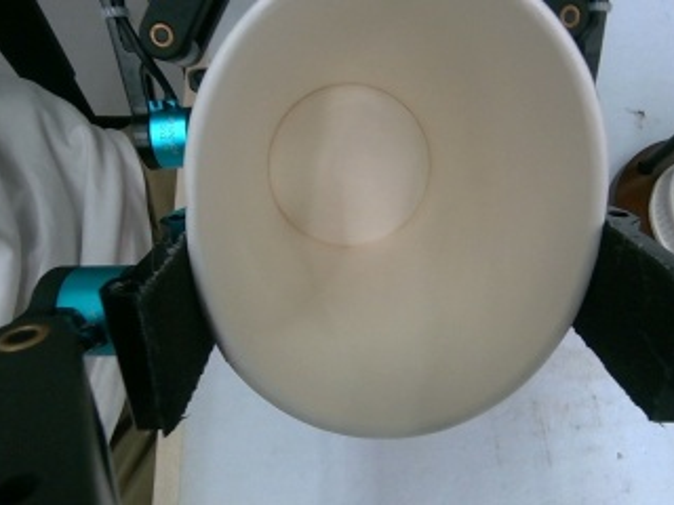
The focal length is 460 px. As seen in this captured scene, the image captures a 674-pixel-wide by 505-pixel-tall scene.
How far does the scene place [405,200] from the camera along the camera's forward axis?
150 millimetres

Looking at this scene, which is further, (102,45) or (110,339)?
(102,45)

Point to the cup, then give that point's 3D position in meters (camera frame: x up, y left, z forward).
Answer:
(384, 211), at (0.014, -0.016, 0.153)

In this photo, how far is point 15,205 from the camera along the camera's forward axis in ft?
0.90

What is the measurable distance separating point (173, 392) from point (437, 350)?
5.6 cm

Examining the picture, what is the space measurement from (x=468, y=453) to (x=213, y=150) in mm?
180

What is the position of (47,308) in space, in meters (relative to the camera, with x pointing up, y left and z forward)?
(-0.010, 0.049, 0.080)

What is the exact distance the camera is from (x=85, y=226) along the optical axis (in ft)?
0.97

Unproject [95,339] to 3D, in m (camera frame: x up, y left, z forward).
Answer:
(-0.015, 0.040, 0.078)

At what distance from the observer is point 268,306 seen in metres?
0.10

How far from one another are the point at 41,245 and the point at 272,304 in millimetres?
226

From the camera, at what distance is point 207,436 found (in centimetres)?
20.7

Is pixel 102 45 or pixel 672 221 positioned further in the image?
pixel 102 45

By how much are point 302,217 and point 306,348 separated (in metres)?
0.06

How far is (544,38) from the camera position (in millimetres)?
81

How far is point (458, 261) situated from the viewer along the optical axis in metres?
0.12

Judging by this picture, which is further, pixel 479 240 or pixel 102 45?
pixel 102 45

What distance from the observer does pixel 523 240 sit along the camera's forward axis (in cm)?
10.1
